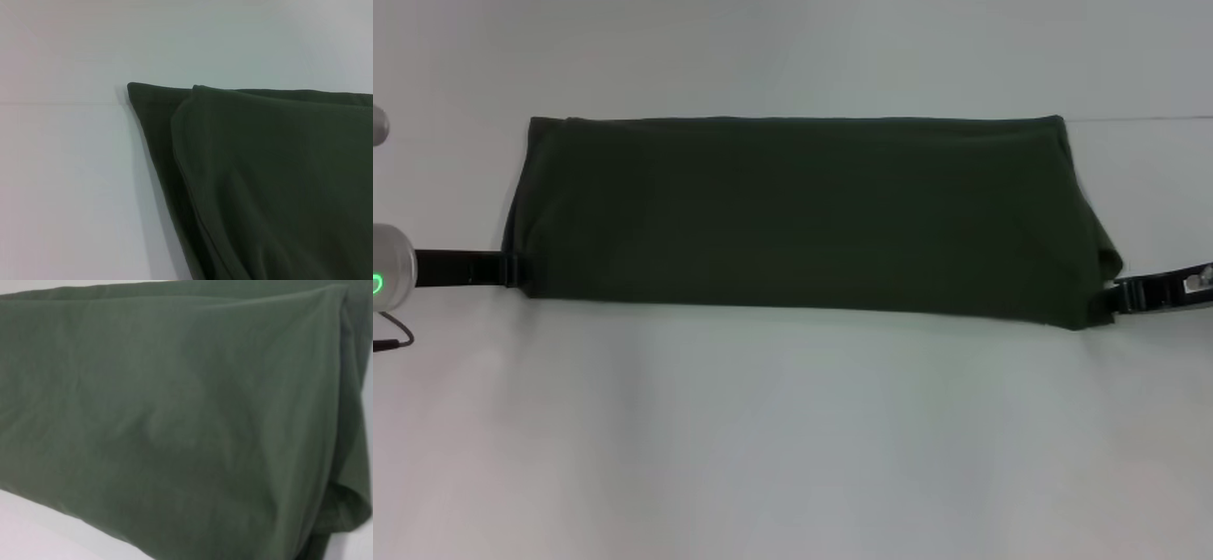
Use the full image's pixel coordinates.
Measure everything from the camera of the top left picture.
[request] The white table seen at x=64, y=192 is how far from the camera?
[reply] 0.238 meters
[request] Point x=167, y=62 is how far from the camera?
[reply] 0.361 meters
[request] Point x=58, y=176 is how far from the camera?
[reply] 0.244 meters
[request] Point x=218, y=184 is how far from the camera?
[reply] 0.268 meters
